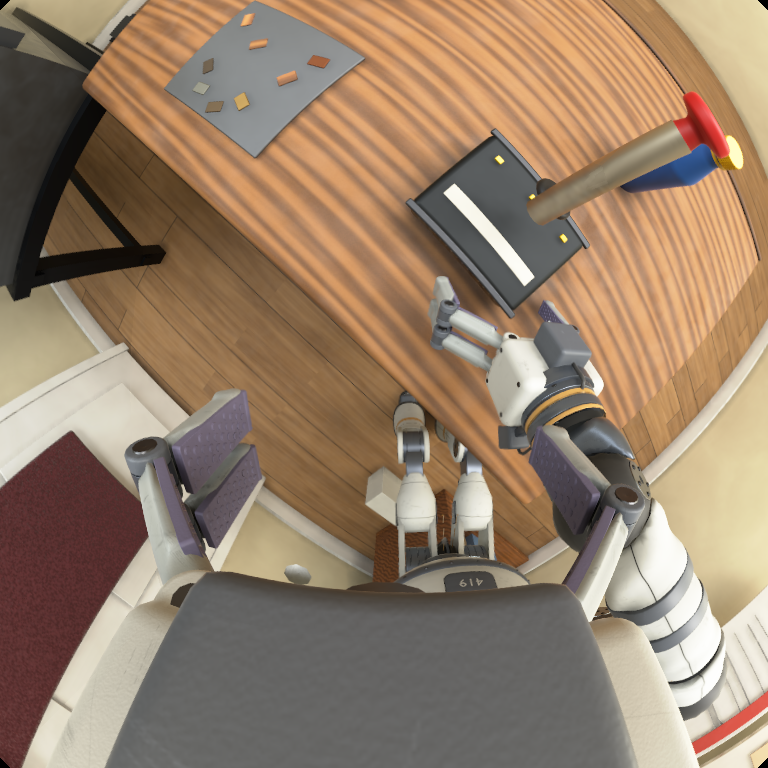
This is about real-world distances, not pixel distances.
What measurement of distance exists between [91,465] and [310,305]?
0.963 m

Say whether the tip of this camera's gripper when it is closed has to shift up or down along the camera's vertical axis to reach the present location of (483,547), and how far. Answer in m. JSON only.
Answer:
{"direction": "down", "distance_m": 0.396}

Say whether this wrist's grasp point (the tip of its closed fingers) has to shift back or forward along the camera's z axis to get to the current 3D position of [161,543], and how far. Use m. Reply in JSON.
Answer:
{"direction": "back", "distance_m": 0.081}

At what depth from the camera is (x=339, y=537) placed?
5.280 feet

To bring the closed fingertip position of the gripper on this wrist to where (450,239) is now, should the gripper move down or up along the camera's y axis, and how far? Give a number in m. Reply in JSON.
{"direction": "up", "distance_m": 0.160}

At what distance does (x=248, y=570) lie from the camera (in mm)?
1102

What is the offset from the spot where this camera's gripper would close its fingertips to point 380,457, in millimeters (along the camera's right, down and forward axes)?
(-19, 297, 1260)

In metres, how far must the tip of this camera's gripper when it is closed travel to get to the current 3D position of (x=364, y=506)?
1.497

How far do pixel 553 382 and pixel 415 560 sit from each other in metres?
0.662

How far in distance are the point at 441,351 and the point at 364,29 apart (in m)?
0.427

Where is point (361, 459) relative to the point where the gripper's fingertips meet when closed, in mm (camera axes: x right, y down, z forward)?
(-103, 309, 1267)

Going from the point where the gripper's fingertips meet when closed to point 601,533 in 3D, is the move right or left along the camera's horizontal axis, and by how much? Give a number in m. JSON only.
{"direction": "right", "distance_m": 0.053}

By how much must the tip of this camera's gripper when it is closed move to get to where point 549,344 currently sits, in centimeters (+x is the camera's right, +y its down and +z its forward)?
(11.6, -5.3, 8.2)

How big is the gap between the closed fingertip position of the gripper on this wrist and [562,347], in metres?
0.147

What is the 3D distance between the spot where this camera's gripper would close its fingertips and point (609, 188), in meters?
0.203

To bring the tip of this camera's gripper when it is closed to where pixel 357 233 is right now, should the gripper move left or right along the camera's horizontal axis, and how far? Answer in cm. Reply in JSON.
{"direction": "left", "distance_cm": 3.3}

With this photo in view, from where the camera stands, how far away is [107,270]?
2.568ft

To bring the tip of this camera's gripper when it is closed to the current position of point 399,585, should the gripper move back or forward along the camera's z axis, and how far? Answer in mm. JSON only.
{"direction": "back", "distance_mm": 107}

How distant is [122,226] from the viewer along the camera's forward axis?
910 mm

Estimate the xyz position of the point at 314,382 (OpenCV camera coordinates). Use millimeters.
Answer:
(-276, -6, 1265)
